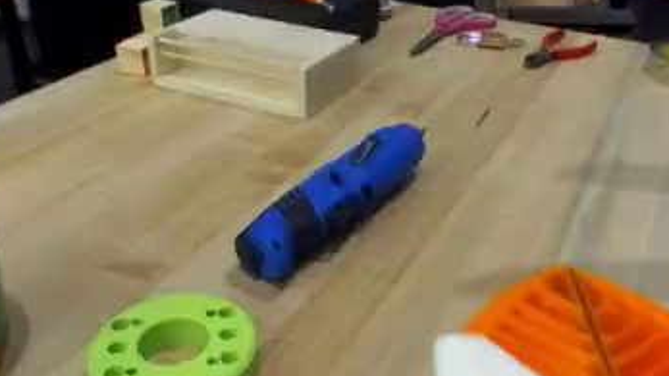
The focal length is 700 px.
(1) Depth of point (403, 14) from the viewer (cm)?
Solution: 100.0 centimeters
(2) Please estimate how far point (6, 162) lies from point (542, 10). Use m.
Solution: 0.980 meters
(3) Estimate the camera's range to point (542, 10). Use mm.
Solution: 1276 millimeters
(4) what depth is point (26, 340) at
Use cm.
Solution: 41.6 centimeters
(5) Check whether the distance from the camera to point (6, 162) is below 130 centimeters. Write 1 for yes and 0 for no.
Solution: 1
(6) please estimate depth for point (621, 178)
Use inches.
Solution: 23.1 inches
